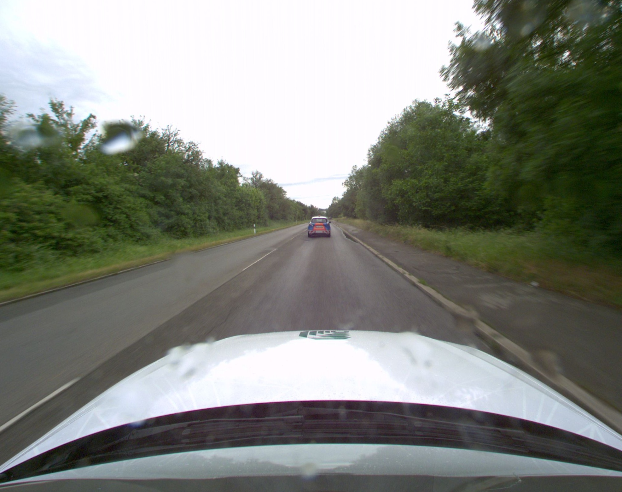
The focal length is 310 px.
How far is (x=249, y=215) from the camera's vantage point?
42.2 meters

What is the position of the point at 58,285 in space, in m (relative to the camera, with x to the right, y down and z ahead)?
(-6.39, 0.94, 8.07)

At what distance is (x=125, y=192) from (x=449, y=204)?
18.3 m

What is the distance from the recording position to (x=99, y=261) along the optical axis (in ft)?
41.1

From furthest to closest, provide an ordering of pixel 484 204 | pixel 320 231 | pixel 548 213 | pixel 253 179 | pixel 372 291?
pixel 253 179 → pixel 320 231 → pixel 484 204 → pixel 548 213 → pixel 372 291

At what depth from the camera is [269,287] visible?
6.70 metres

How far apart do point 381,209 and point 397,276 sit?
2108 cm

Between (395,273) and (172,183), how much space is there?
21747 millimetres

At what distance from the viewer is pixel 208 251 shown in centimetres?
1573

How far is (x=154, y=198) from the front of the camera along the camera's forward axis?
23.7 meters

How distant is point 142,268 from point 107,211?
28.3ft

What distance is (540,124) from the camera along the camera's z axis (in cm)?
446

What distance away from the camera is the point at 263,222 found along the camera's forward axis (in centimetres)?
5347

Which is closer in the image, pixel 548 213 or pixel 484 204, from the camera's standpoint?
pixel 548 213

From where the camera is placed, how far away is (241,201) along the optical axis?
41.9 m

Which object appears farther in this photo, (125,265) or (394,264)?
(125,265)

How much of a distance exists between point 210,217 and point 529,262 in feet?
96.7

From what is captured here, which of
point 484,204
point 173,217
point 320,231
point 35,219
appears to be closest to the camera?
point 35,219

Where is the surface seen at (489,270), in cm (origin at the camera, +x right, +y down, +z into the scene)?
(423, 56, 724)

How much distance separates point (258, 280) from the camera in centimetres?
746

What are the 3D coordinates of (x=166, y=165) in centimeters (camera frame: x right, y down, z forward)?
(-1089, -606, 2289)

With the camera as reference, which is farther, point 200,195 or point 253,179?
point 253,179

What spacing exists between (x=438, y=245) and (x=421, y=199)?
5.07 m
